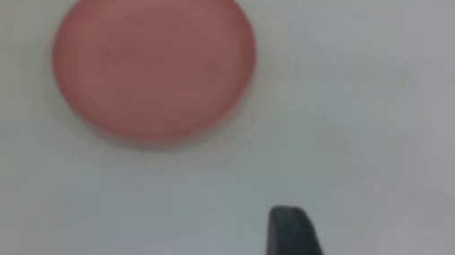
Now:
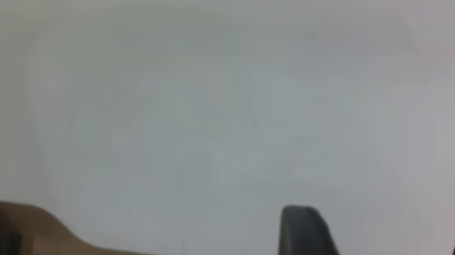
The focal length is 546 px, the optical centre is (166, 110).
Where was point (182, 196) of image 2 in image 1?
out of view
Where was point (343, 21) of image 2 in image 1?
[277, 194]
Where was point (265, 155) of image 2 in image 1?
out of view
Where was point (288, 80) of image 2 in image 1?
[229, 249]
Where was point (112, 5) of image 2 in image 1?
[66, 172]
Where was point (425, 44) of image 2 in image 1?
[351, 218]
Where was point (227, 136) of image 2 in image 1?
out of view
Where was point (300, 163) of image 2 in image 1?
out of view
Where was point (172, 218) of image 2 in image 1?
out of view
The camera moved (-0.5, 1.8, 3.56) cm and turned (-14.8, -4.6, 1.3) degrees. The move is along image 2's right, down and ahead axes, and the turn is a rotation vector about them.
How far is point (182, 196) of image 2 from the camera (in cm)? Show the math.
Match in image 1: out of view, so can't triangulate
Estimated depth ≈ 42.3 cm
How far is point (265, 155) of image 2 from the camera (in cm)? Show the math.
Match in image 1: out of view, so can't triangulate
Estimated depth ≈ 42.3 cm
